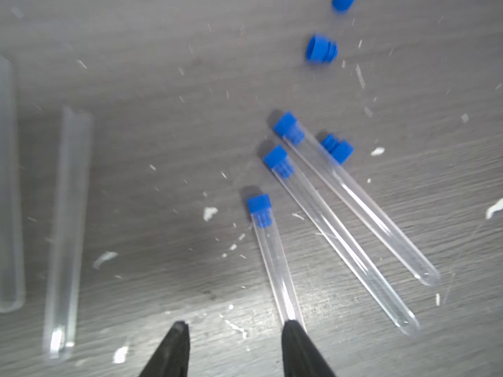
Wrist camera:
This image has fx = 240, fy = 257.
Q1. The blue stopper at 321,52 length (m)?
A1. about 0.022m

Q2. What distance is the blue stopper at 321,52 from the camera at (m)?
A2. about 0.173m

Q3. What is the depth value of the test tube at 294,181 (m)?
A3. about 0.174m

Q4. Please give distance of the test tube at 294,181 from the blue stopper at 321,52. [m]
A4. about 0.089m

